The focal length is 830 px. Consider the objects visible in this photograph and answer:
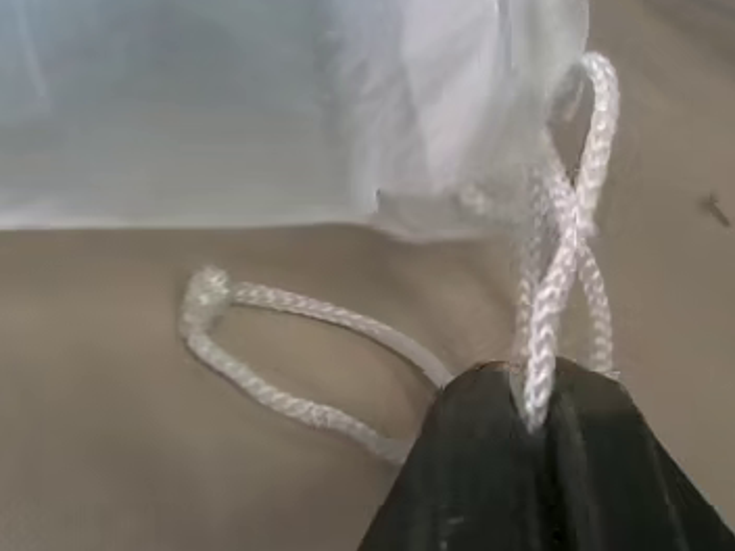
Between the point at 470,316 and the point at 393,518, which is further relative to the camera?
the point at 470,316

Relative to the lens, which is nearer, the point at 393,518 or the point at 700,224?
the point at 393,518

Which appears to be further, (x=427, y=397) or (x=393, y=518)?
(x=427, y=397)

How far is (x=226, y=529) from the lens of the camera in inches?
3.78

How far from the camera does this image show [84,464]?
98mm

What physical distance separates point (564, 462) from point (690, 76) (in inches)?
5.32

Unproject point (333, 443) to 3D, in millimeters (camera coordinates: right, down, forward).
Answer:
(-4, 21, 105)

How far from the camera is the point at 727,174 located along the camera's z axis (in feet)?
0.51

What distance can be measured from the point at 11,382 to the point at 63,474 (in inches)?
0.48

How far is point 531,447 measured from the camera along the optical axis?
76mm

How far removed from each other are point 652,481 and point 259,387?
0.05 metres

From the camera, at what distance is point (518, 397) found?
84 mm

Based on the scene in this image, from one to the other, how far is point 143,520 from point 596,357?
0.06 m

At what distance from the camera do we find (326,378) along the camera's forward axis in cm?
10.9

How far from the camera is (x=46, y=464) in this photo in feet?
0.32

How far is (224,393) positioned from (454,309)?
0.04 metres

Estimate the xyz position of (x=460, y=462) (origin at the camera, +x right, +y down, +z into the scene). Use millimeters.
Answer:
(8, 16, 71)

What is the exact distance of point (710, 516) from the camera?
66mm

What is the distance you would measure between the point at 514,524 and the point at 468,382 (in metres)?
0.03

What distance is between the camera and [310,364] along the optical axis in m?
0.11

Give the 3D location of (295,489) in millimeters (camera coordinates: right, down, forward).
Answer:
(-9, 26, 101)
